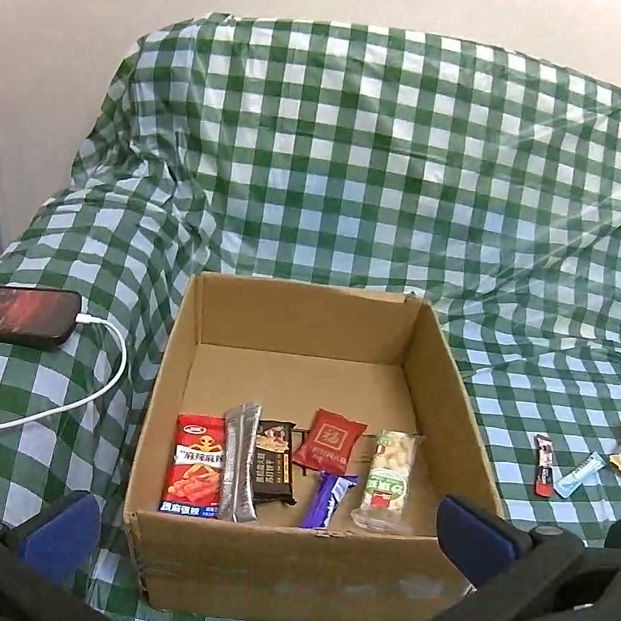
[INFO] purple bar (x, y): 330,498
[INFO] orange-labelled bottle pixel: not found
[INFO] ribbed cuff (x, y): ribbed cuff not found
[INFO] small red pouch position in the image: 330,440
